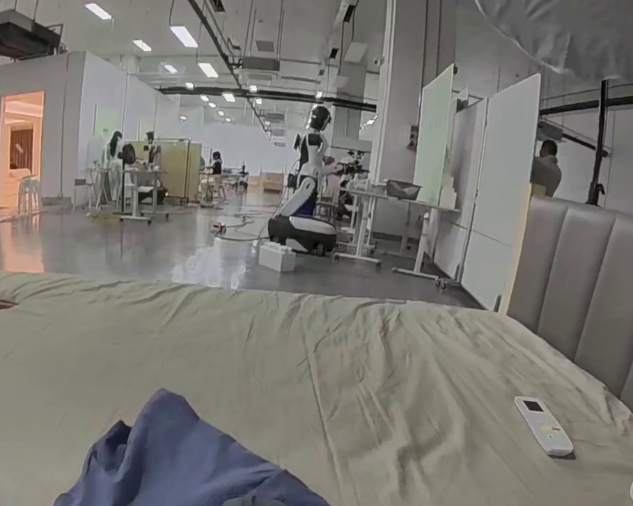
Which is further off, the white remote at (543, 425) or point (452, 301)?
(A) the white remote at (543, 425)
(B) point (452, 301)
(B)
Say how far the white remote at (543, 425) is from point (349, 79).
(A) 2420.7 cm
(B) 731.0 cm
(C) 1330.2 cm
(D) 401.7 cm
(B)
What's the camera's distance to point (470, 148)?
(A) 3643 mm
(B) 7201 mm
(A)
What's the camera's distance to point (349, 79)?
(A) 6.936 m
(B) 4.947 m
(A)
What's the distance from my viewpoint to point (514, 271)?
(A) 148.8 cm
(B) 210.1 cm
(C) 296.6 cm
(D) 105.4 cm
(D)
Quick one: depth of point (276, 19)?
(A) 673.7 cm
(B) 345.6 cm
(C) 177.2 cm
(A)
